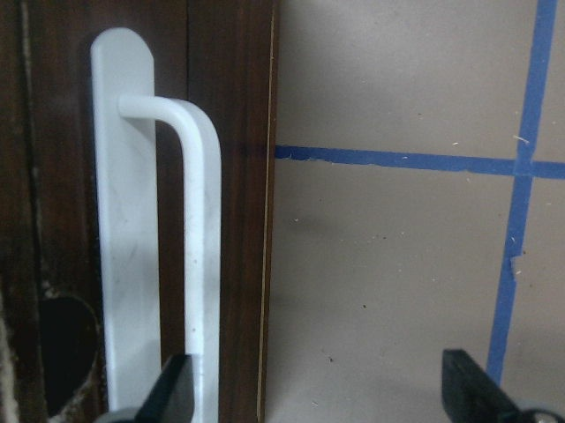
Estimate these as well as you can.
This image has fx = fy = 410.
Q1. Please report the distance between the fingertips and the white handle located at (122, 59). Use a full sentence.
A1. The Euclidean distance from the gripper fingertips to the white handle located at (122, 59) is 5.1 in.

